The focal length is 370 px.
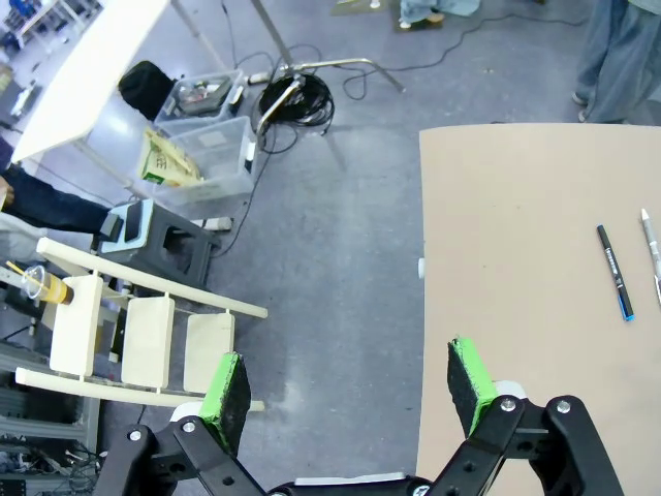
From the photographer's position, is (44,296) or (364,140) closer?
(44,296)

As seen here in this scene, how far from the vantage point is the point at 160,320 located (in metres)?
1.152

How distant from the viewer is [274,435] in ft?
4.294

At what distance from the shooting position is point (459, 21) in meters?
1.794

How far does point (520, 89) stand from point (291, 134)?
1.161 m

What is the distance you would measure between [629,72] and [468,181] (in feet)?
3.507

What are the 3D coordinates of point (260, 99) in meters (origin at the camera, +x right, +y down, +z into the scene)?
(-0.383, -0.850, 1.941)

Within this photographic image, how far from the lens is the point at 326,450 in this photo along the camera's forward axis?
123.5 cm

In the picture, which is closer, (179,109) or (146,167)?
(146,167)

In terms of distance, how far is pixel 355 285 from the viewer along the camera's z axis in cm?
143.3

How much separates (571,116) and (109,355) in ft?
8.525

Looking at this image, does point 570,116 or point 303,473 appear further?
point 570,116

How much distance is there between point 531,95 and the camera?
1.489 meters

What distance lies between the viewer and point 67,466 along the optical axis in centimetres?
129.7

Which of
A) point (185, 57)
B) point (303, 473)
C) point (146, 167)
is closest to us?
point (303, 473)

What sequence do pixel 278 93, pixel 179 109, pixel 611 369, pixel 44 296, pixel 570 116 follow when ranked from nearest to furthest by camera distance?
pixel 611 369 → pixel 44 296 → pixel 570 116 → pixel 278 93 → pixel 179 109

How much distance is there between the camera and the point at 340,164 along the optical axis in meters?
1.660

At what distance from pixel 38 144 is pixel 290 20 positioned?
189.3 cm

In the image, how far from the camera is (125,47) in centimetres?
107.6

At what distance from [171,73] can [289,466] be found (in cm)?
274.1

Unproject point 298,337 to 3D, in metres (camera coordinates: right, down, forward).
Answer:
(-0.119, 0.329, 1.424)

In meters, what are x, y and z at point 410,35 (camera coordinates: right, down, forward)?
(0.459, -1.231, 1.846)

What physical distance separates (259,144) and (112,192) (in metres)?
1.147
